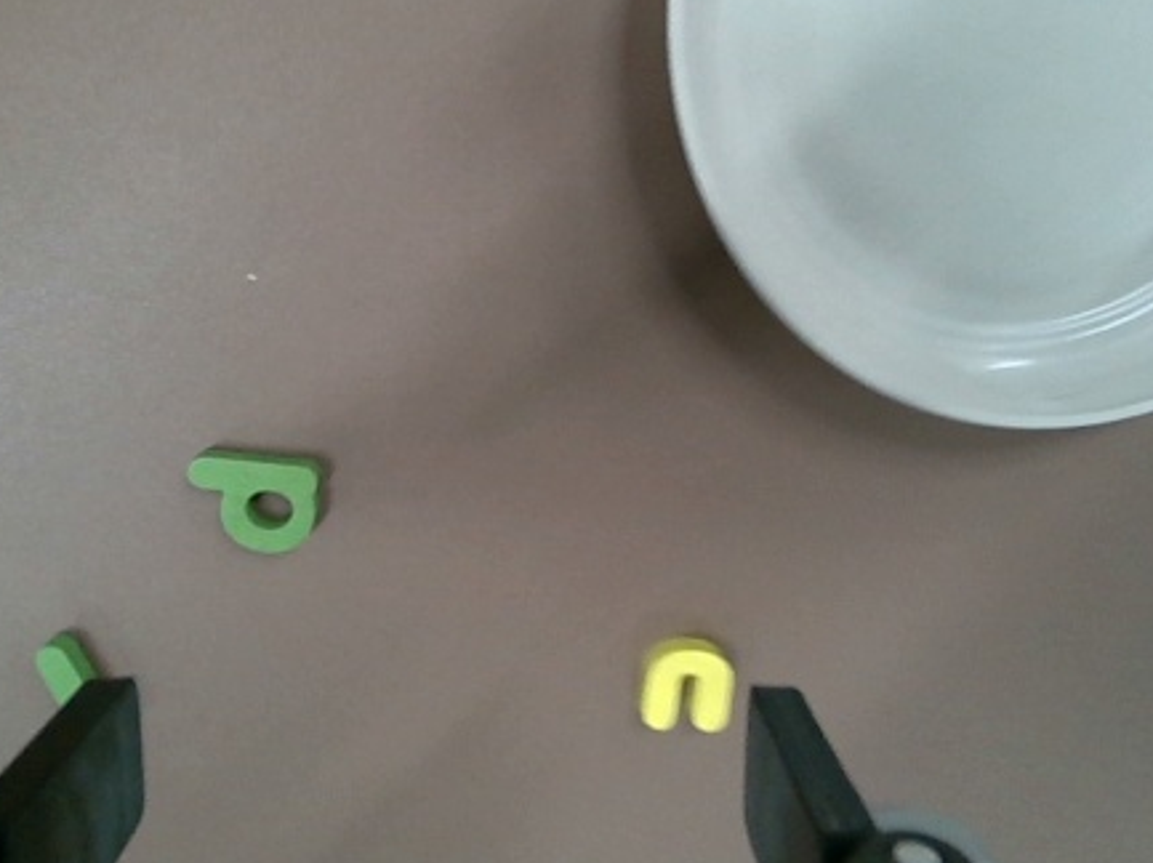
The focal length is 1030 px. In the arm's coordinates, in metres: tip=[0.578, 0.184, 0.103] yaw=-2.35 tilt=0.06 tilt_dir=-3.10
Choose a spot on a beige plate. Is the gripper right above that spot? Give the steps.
Beige plate: at (1021, 91)
Spot straight below the gripper: (457, 495)
Gap right in the image ~ 0.144 m
Gap up in the image ~ 0.103 m
Image right, in the arm's axes = (cos(yaw), sin(yaw)) = (cos(-2.35), sin(-2.35)) = (-0.703, -0.711)
Image up, in the arm's axes = (-sin(yaw), cos(yaw)) = (0.711, -0.703)
Move = gap right * image right + gap up * image up = 0.144 * (-0.703, -0.711) + 0.103 * (0.711, -0.703) = (-0.028, -0.175) m
New position = tip + move = (0.578, 0.184) + (-0.028, -0.175) = (0.550, 0.009) m
Distance to move = sqrt((-0.028)**2 + (-0.175)**2) = 0.177 m
Lined up (within 0.02 m)? 0.177 >= 0.02, so no
